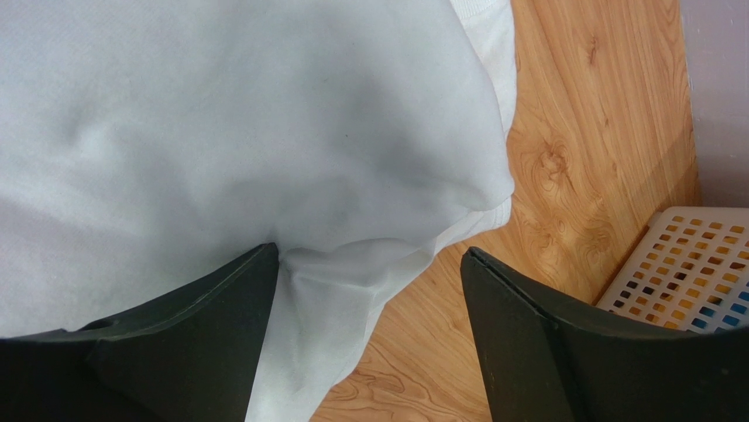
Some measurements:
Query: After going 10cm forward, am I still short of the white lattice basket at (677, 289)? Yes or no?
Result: no
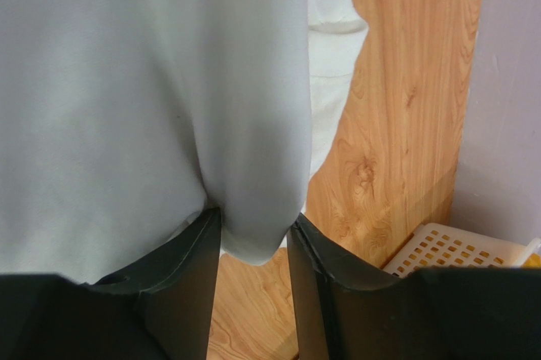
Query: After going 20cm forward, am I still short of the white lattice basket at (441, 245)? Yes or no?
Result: no
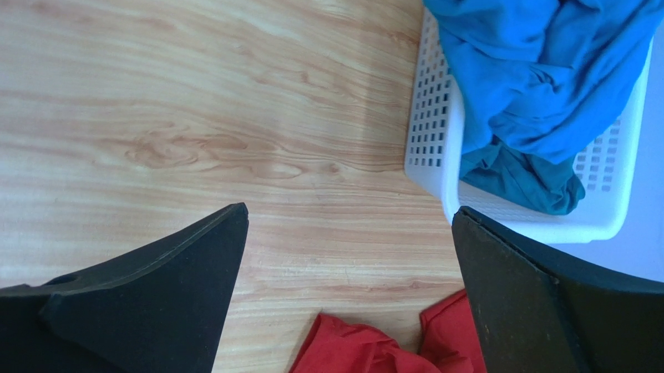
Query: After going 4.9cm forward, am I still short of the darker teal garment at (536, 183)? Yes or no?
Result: yes
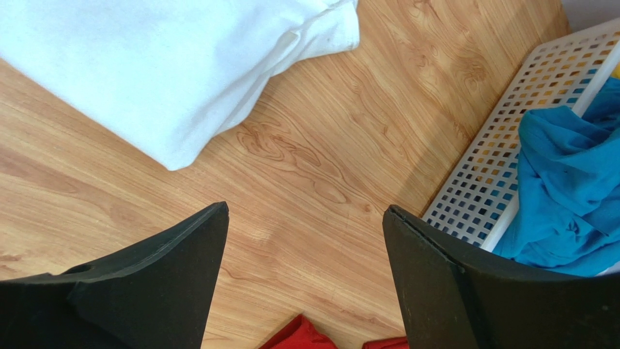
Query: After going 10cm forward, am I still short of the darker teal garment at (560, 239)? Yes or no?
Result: no
